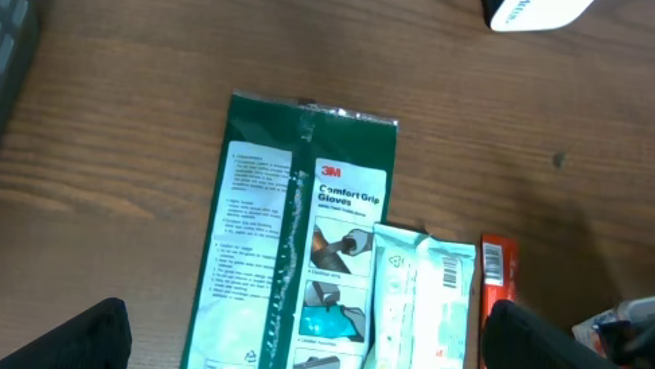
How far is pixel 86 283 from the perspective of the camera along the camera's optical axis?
1.010ft

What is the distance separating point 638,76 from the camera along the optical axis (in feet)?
1.42

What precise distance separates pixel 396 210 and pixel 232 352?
0.17 meters

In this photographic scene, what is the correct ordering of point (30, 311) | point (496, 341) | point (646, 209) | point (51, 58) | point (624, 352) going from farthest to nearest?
1. point (646, 209)
2. point (51, 58)
3. point (30, 311)
4. point (624, 352)
5. point (496, 341)

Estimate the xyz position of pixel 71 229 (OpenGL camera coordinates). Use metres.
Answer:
(-0.189, -0.034, -0.313)

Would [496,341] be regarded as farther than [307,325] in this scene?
No

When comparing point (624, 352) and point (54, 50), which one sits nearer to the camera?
point (624, 352)

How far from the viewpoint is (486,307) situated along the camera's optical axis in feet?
1.16

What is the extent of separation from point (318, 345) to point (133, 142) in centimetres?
20.8

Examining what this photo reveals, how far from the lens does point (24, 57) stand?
31.2 cm

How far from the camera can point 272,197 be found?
1.092ft

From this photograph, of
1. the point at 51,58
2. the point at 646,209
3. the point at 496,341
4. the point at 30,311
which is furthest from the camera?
the point at 646,209

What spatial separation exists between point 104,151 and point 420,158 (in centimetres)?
25.5

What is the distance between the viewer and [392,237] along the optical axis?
345 mm

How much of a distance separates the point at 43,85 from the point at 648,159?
1.740ft

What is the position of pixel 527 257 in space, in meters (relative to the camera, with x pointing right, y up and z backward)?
(0.166, -0.061, -0.374)

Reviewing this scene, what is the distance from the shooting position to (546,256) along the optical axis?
377 millimetres

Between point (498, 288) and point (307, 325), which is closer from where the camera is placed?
point (307, 325)

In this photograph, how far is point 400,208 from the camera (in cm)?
36.2

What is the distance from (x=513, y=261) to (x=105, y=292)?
31.8cm

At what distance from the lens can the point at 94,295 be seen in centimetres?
30.7

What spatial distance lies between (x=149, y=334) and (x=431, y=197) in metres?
0.24

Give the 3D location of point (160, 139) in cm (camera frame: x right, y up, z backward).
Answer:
(-13.2, 3.6, -33.8)
